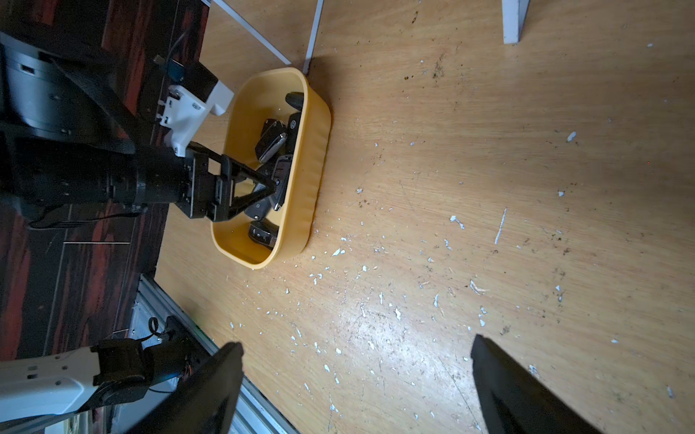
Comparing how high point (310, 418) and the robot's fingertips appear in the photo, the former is lower.
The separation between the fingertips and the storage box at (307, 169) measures 24.6 cm.
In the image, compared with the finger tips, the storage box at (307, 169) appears higher.
